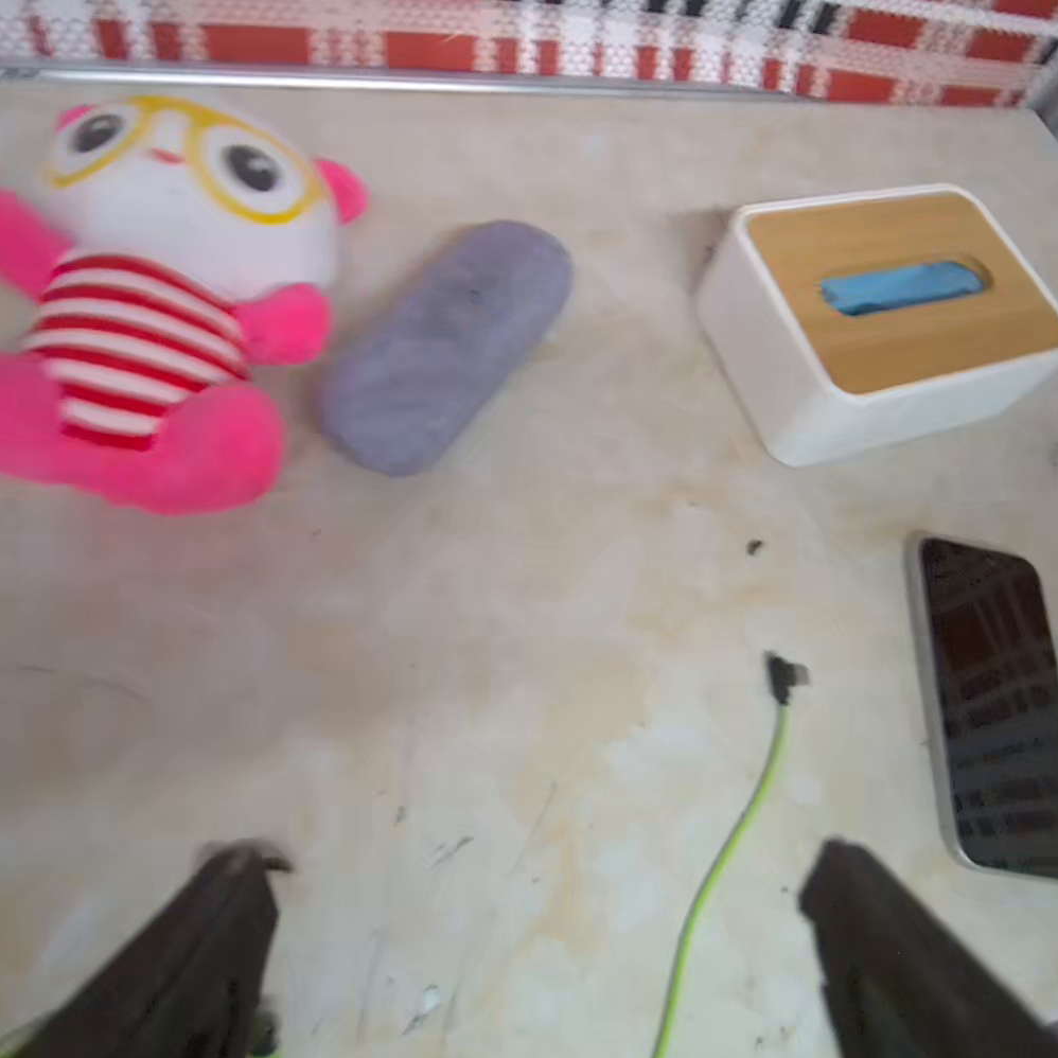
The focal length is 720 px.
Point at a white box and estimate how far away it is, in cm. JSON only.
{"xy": [817, 423], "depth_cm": 35.6}
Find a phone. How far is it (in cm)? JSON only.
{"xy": [1008, 780], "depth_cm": 32.3}
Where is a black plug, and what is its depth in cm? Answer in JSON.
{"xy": [782, 674], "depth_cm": 33.0}
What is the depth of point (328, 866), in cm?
26.1
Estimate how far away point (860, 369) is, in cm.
34.8
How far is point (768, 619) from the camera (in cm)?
34.4
